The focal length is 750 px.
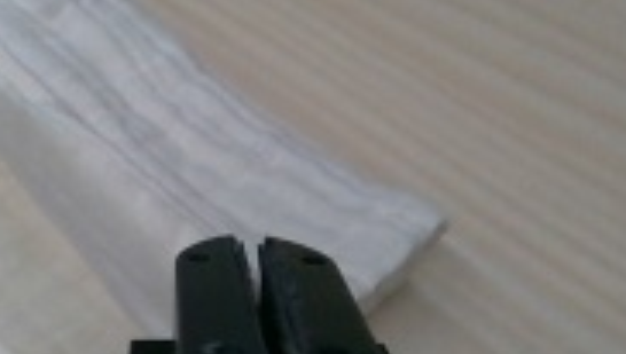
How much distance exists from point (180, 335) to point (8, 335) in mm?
100

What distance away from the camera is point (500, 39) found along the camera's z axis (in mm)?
230

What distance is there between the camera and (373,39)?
222 millimetres

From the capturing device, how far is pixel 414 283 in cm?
17.9

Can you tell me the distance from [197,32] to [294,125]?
0.041 meters

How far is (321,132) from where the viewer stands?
200mm

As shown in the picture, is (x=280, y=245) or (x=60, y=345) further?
(x=60, y=345)

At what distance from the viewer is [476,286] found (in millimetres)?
182

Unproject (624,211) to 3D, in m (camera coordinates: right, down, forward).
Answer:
(0.075, 0.009, 0.202)

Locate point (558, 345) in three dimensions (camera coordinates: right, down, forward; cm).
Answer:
(5.4, 3.8, 17.6)

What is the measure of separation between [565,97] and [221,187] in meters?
0.100

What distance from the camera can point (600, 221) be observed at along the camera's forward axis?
199 mm

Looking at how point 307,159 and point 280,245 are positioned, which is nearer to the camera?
point 280,245

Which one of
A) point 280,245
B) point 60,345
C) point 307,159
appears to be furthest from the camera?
point 307,159

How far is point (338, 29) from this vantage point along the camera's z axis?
0.222 m

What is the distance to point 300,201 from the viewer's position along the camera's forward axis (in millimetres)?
182

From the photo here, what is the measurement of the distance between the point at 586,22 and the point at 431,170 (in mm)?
76

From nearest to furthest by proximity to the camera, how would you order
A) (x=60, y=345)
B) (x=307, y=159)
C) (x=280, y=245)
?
(x=280, y=245), (x=60, y=345), (x=307, y=159)

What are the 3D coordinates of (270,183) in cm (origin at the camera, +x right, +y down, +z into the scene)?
(-1.1, 0.2, 18.4)

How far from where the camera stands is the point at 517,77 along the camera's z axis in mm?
222

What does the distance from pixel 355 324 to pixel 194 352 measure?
18 millimetres

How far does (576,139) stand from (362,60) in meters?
0.059
